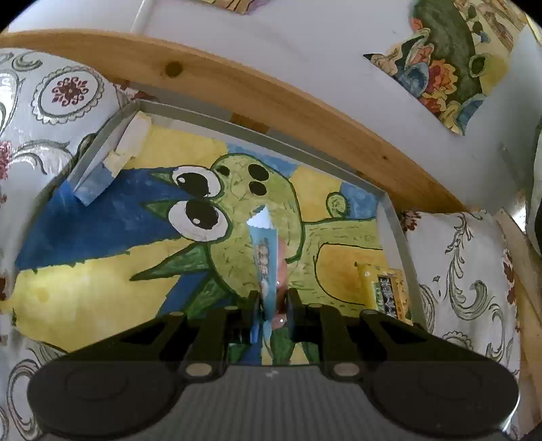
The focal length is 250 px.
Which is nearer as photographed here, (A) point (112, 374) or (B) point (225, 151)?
(A) point (112, 374)

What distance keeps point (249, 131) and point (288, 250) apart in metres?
0.14

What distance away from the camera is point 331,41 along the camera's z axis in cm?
25.3

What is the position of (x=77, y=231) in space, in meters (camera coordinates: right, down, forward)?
(-0.148, -0.003, 0.147)

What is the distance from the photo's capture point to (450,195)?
0.35 m

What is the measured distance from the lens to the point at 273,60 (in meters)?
0.27

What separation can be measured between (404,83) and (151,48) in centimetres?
34.4

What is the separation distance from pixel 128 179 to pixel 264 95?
168 mm

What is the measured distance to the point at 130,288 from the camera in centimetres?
15.8

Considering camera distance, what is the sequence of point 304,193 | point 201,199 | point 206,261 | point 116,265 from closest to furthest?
point 116,265
point 206,261
point 201,199
point 304,193

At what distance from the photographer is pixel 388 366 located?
0.185 feet

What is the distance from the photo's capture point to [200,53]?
0.21 metres

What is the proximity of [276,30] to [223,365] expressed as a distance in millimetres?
347

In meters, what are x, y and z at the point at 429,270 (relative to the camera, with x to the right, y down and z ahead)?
(0.194, 0.043, 0.268)

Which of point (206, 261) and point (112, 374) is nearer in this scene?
point (112, 374)

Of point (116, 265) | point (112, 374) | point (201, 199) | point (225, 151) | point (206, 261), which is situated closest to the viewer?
point (112, 374)

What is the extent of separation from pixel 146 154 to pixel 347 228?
245mm

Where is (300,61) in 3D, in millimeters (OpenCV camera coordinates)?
(36, -230, 273)

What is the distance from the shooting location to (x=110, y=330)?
5.28 inches

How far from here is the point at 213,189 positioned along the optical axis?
9.48 inches

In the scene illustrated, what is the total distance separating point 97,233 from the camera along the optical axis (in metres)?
0.16

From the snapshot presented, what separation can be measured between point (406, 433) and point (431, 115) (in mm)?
441

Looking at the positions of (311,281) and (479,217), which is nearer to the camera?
(311,281)
